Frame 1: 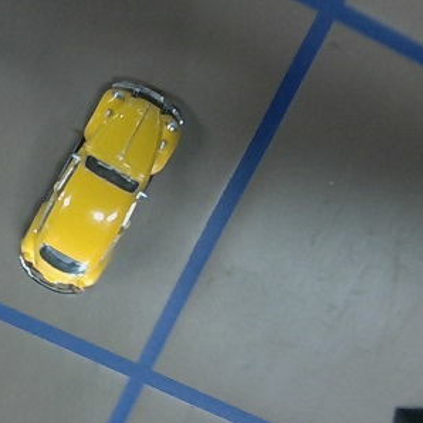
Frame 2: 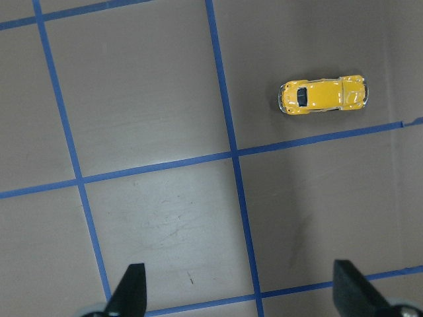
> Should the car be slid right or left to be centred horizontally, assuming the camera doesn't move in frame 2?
left
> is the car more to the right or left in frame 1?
left
